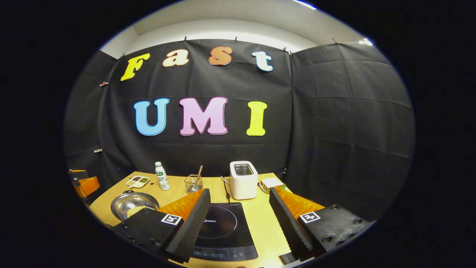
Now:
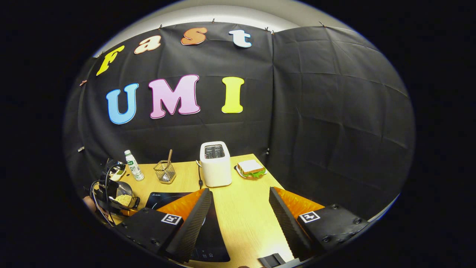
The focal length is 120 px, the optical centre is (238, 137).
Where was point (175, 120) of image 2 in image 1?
[203, 139]
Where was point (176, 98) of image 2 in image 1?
[206, 118]
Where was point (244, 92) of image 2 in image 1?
[266, 116]
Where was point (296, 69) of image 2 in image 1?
[313, 94]
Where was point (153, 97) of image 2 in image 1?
[184, 114]
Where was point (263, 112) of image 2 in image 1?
[283, 134]
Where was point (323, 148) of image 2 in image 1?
[335, 167]
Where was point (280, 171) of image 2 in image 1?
[296, 188]
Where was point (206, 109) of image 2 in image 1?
[232, 130]
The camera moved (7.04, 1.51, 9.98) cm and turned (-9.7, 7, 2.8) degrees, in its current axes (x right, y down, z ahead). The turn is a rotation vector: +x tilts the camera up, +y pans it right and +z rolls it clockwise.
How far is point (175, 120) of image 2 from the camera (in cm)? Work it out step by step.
Same point in image 1: (203, 139)
Lens distortion: too large to triangulate
Estimated depth: about 78.6 cm
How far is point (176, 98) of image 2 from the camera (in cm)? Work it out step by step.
Same point in image 1: (206, 118)
Lens distortion: too large to triangulate
Estimated depth: about 74.3 cm
